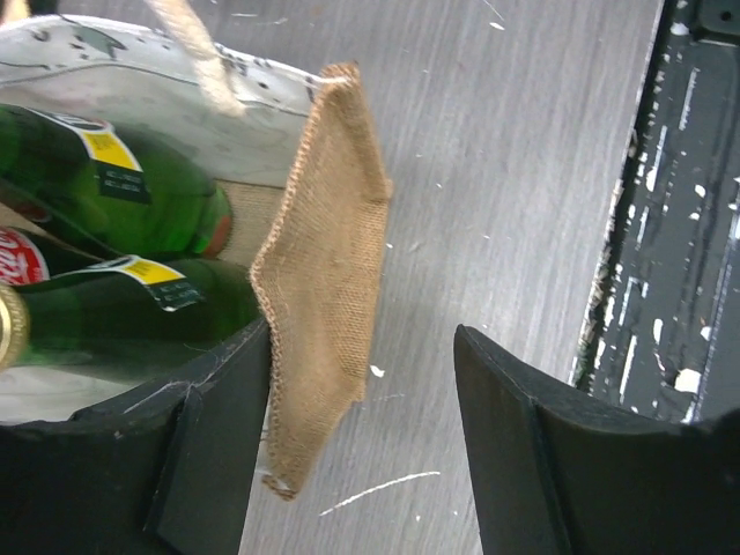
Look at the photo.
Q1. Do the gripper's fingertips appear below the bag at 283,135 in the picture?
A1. Yes

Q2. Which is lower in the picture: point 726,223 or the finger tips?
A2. The finger tips

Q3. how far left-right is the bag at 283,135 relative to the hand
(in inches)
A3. Left: 1.4 inches

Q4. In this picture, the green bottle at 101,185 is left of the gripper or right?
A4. Left

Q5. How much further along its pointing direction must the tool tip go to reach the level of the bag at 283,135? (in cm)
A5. About 8.6 centimetres

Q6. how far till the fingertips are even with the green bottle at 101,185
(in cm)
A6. About 6.5 centimetres

